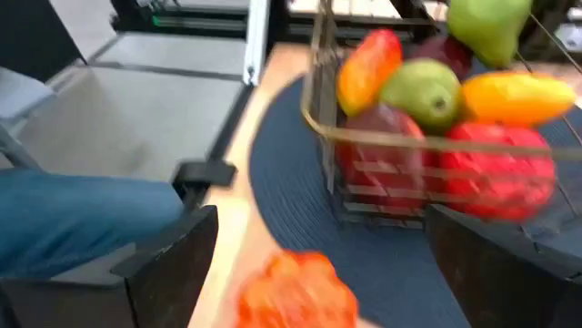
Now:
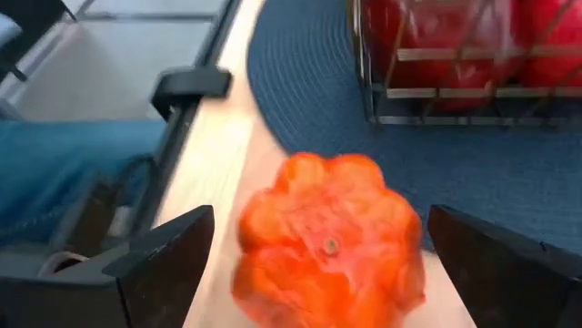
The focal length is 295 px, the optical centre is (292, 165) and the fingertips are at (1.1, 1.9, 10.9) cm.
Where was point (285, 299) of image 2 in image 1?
out of view
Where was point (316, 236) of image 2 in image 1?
[289, 312]
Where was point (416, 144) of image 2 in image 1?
[367, 239]
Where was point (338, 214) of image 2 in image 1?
[304, 297]
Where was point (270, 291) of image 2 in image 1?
out of view
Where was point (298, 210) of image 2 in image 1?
[278, 293]
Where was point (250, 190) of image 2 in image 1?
[245, 269]
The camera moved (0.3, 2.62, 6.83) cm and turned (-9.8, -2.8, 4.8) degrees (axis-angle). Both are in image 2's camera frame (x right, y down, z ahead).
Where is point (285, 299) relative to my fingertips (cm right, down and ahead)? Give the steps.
Same point in image 1: out of view, so can't triangulate
Estimated depth: about 9.1 cm
Right of the camera = (x - centre x) * depth / focal length = (285 - 292) * 9.1 / 295 = -0.2 cm
Down from the camera = (y - centre y) * depth / focal length = (299 - 165) * 9.1 / 295 = 4.1 cm
Offset = (right, down, depth) - fingertips = (-0.2, 4.1, 9.1) - (1.1, 1.9, 10.9) = (-1.3, 2.2, -1.8) cm
Would the fingertips close on that exact spot? maybe
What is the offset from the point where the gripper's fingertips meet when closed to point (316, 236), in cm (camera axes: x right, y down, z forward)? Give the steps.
Same point in image 1: (289, 312)
Lens distortion: small, but the shift is too small to rely on once the turn is undone
Estimated depth: about 9.7 cm
Right of the camera = (x - centre x) * depth / focal length = (316 - 292) * 9.7 / 295 = 0.8 cm
Down from the camera = (y - centre y) * depth / focal length = (236 - 165) * 9.7 / 295 = 2.3 cm
Offset = (right, down, depth) - fingertips = (0.8, 2.3, 9.7) - (1.1, 1.9, 10.9) = (-0.3, 0.4, -1.2) cm
Would the fingertips close on that exact spot? yes
